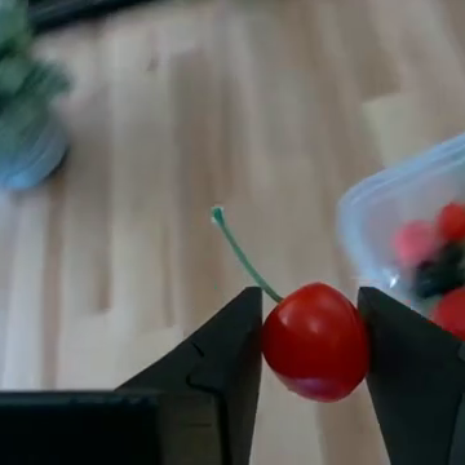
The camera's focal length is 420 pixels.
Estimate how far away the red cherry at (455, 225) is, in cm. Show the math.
Physical size: about 2.5 cm
Endpoints: (455, 203), (455, 240)
Size in the image = 240 - 203 = 37 px
Depth = focal length * physical size / size in the image = 420 * 2.5 / 37 = 28.4 cm
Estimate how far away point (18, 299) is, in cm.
32.2
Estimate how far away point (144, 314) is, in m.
0.30
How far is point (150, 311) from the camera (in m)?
0.30
